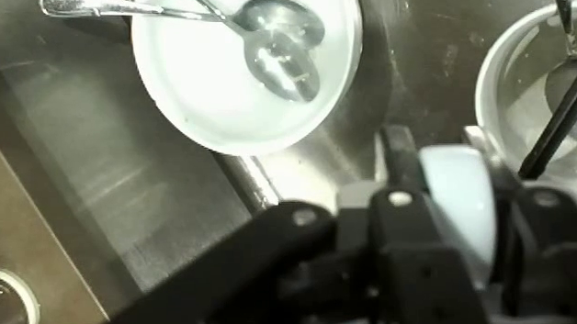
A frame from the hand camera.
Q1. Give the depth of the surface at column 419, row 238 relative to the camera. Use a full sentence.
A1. The surface at column 419, row 238 lies at roughly 0.112 meters from the camera.

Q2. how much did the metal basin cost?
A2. i can't tell its price from a photo.

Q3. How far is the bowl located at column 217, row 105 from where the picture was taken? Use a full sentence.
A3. The bowl located at column 217, row 105 has a depth from the camera of 0.489 meters.

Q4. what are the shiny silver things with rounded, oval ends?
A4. they're metal spoons.

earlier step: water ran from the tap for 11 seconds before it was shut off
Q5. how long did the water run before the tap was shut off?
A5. 11 seconds

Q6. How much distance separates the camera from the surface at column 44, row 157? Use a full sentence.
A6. Measured from the camera, the surface at column 44, row 157 is 0.413 meters away.

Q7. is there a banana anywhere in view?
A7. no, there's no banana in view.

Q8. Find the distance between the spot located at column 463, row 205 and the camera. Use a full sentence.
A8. By my estimate, the spot located at column 463, row 205 is 0.135 meters from the camera.

